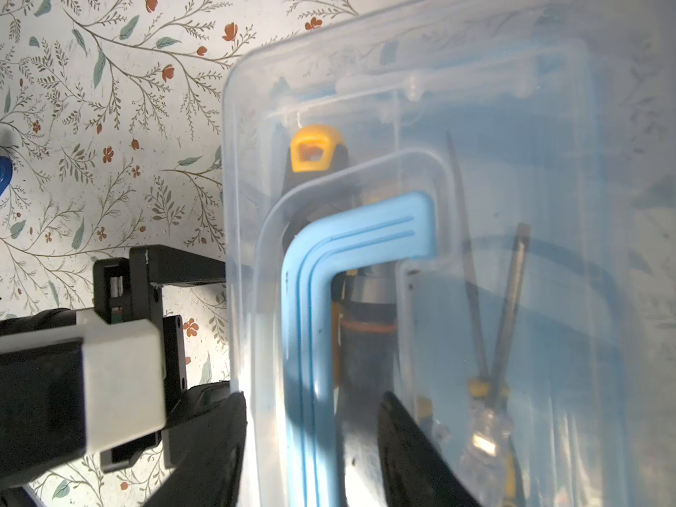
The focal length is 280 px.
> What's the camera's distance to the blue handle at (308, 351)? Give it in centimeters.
10 cm
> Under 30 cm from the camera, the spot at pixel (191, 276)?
yes
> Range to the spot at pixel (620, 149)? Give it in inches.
7 in
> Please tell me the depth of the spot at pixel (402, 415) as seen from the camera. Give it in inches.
3 in
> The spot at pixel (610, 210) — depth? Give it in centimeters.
19 cm
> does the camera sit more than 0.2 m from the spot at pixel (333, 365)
no
